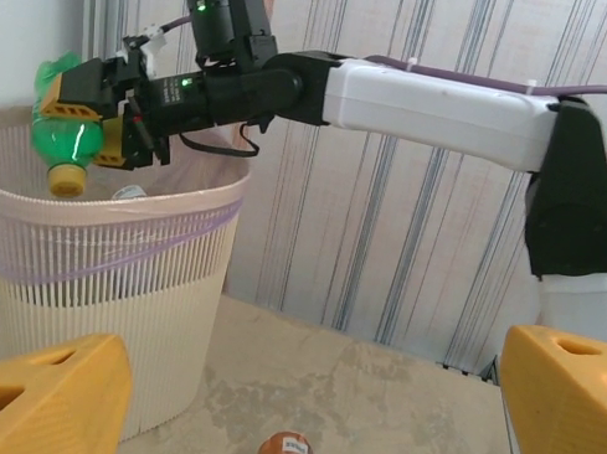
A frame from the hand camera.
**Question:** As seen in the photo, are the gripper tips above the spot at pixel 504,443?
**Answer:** yes

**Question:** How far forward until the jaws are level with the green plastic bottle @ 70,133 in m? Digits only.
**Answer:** 0.330

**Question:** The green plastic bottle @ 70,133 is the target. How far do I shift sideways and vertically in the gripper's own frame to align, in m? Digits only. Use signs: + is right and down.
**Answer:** -0.214, 0.084

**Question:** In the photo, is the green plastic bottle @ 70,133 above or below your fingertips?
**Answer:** above

